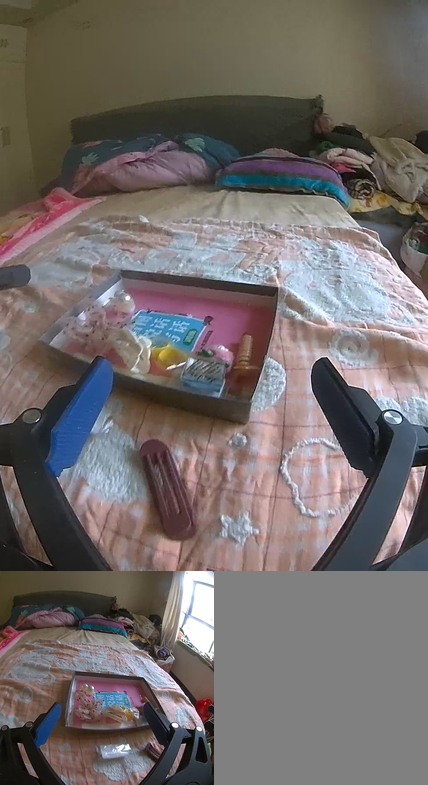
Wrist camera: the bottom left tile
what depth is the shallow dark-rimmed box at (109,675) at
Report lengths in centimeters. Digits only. 40.8
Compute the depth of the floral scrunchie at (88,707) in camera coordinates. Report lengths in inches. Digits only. 10.7
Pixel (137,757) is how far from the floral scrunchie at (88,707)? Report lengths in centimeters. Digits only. 20.3
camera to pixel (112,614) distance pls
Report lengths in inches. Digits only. 64.3
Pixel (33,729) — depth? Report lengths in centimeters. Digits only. 5.5
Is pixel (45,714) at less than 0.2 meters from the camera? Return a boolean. true
